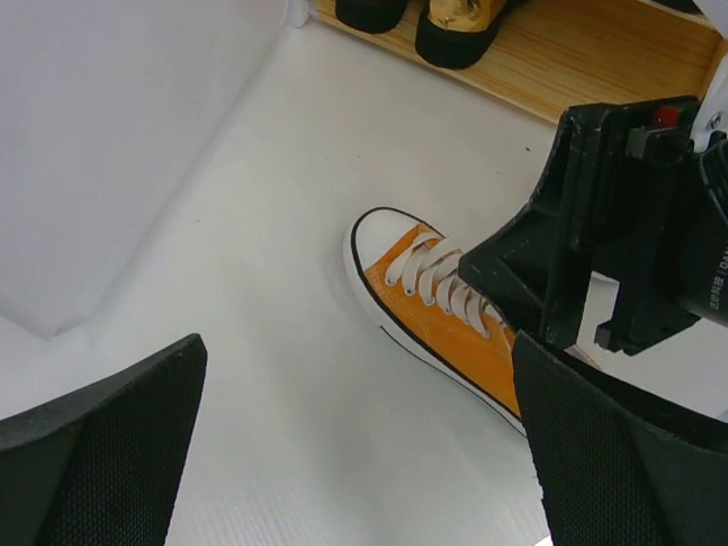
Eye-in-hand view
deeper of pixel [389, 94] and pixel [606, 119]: pixel [389, 94]
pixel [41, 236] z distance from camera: 30.0 cm
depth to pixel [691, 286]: 17.9 cm
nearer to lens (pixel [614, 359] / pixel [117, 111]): pixel [117, 111]
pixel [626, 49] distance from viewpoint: 53.2 cm
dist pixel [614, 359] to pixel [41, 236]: 41.9 cm
